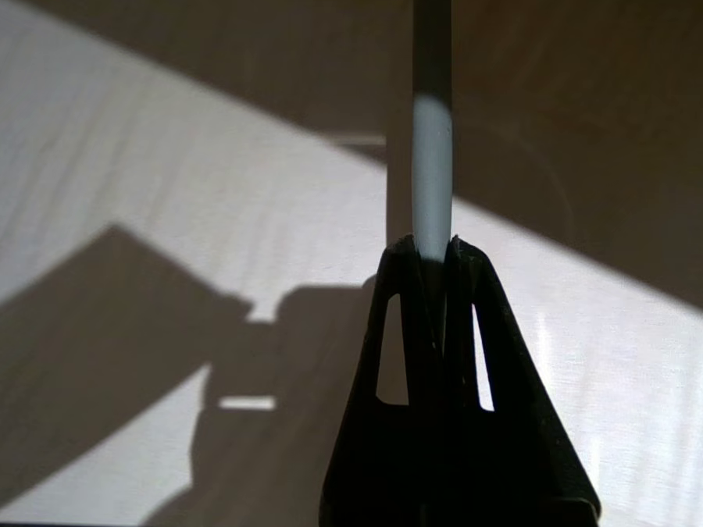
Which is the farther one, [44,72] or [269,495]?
[44,72]

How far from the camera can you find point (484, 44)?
0.190m

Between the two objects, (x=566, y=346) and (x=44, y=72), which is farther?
(x=44, y=72)

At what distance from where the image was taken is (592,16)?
7.55 inches

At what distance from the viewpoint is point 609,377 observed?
0.538 feet

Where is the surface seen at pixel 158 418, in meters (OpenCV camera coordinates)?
(-0.062, 0.050, 0.164)

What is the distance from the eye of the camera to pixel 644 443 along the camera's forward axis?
159 mm

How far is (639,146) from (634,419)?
0.099m

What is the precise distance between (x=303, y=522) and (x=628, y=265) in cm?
13.9

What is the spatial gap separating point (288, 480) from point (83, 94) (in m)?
0.152

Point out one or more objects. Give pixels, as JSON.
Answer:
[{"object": "toothbrush", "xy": [432, 144]}]

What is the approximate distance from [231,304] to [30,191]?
8.1 centimetres

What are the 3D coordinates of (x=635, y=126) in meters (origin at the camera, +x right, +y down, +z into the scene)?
(0.106, -0.052, 0.183)

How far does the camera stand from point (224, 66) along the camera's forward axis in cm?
18.7

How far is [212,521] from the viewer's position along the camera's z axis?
0.157m

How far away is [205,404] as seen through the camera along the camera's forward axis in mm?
164

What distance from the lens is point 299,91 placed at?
185 mm

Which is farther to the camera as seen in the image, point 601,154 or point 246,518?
point 601,154
